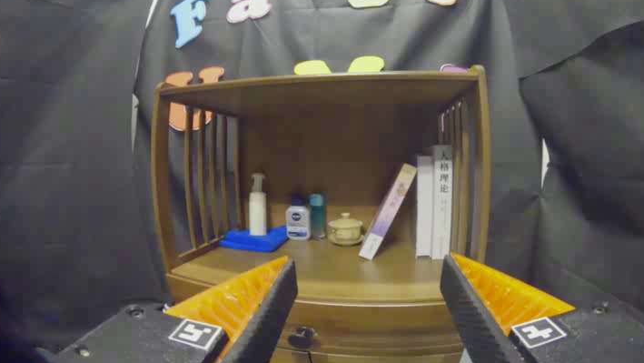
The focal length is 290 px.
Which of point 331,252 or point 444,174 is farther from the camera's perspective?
point 331,252

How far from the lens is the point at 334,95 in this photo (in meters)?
0.511

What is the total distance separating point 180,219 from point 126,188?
302 millimetres

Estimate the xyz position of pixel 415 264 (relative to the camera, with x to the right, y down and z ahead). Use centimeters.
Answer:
(18.2, 19.9, 55.4)

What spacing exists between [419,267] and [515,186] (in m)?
0.680

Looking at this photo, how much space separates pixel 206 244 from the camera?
636 millimetres

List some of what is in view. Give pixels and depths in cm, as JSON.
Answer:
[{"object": "small dark knob", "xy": [302, 337], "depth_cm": 42.4}, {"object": "lidded cup", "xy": [345, 229], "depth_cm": 69.2}, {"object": "countertop", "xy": [337, 267], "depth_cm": 57.3}, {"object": "white pump bottle", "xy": [258, 205], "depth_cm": 76.6}]

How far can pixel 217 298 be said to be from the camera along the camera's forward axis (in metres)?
0.107

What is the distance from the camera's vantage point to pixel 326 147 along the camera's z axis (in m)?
0.759

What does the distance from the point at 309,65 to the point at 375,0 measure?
46.9cm

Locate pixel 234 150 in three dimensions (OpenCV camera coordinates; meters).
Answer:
(-0.245, -0.091, 0.786)

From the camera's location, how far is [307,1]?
1117 mm

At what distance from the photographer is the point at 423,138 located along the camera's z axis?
2.291 ft

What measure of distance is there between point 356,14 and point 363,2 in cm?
8.4

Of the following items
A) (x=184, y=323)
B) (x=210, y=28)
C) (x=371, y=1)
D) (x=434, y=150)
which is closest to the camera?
(x=184, y=323)

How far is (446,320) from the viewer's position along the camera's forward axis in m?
0.391

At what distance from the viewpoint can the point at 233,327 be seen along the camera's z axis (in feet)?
0.295

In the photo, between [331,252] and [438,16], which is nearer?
[331,252]
